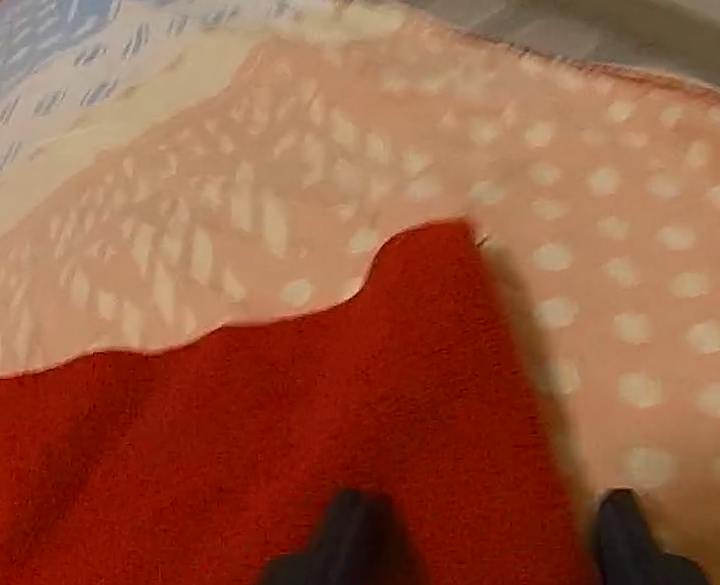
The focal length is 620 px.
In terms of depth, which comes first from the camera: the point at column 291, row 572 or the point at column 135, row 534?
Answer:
The point at column 291, row 572.
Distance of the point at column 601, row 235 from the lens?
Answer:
About 16.5 centimetres.
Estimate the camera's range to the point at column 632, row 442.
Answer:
About 12.6 centimetres.
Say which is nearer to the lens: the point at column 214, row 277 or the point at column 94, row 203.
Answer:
The point at column 214, row 277.
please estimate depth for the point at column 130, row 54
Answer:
About 37.6 centimetres.
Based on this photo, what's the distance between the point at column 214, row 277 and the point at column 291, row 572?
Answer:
About 13.9 centimetres.
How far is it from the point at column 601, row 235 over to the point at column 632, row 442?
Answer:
About 6.4 centimetres.
